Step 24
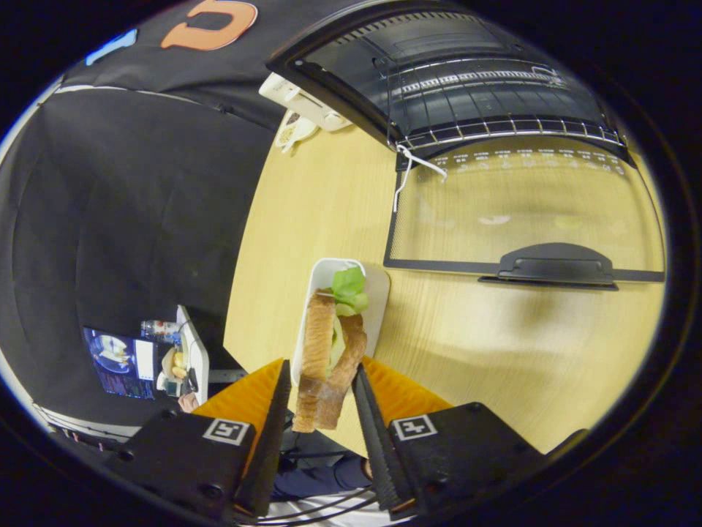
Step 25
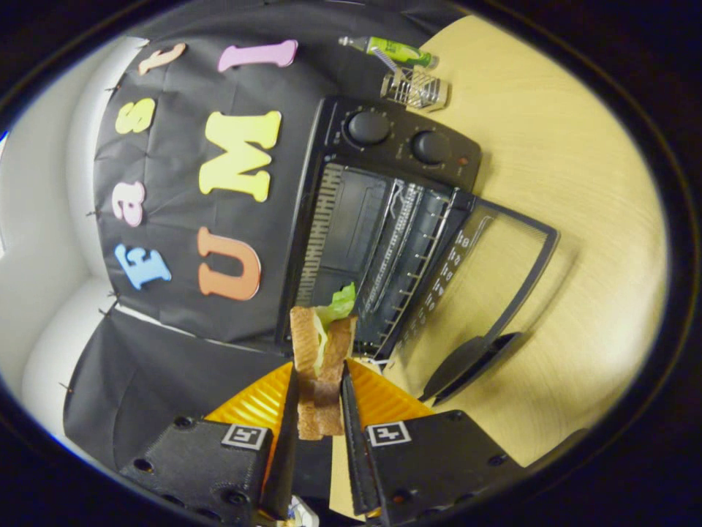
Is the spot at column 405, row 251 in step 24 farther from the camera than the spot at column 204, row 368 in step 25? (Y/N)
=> N
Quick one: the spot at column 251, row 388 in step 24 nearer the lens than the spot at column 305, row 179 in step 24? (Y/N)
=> Y
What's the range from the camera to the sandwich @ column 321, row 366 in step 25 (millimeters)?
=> 120 mm
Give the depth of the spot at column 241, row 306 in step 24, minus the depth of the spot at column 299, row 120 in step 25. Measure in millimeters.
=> -167 mm
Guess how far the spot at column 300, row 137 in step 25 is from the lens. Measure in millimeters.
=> 616 mm
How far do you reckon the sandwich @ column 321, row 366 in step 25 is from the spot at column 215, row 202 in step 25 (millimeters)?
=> 797 mm
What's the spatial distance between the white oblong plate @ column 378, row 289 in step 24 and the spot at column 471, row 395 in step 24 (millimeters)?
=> 135 mm
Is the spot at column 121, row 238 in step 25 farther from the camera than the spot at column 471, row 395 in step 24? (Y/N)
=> Y
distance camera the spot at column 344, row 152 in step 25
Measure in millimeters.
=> 191 mm
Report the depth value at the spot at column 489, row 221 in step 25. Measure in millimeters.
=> 210 mm
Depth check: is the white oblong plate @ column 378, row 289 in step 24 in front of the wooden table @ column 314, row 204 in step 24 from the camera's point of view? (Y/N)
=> Y
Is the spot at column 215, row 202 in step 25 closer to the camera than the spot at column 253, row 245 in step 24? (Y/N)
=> N
